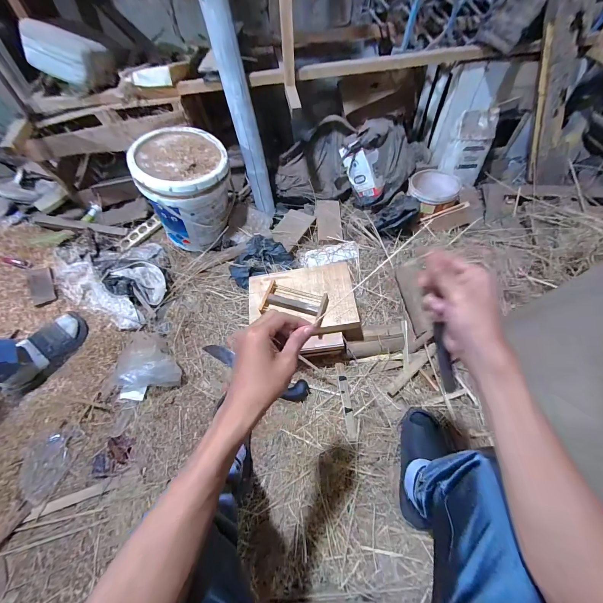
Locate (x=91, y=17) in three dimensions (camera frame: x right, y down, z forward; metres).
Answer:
(-0.804, -1.089, 1.087)

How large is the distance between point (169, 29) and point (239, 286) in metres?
1.101

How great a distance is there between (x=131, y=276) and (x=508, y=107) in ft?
4.815

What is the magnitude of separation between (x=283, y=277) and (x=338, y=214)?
0.508 meters

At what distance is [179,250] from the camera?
1121 mm

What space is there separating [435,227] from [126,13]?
4.782 ft

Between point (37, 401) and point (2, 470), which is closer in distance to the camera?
point (2, 470)

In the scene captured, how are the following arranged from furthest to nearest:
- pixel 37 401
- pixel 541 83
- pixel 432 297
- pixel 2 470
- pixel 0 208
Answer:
1. pixel 0 208
2. pixel 541 83
3. pixel 37 401
4. pixel 2 470
5. pixel 432 297

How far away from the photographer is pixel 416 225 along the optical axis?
1.034 meters

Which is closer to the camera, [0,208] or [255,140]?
[255,140]

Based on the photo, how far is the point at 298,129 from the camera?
134.8cm

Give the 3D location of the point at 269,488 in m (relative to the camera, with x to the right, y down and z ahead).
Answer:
(-0.078, 0.454, 0.689)

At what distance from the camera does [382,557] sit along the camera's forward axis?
639 mm

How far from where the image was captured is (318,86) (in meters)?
1.246

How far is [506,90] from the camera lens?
99.1 cm

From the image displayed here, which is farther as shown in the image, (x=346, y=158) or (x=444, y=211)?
(x=346, y=158)

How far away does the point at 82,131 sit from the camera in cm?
94.6

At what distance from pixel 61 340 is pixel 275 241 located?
75.0cm

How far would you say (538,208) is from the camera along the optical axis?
1.035 m

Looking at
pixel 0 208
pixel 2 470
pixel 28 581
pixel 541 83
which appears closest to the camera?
pixel 28 581

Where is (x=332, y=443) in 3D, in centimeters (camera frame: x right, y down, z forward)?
(7.9, 35.8, 71.7)

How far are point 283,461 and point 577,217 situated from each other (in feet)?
3.970

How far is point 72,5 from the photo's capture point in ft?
3.472
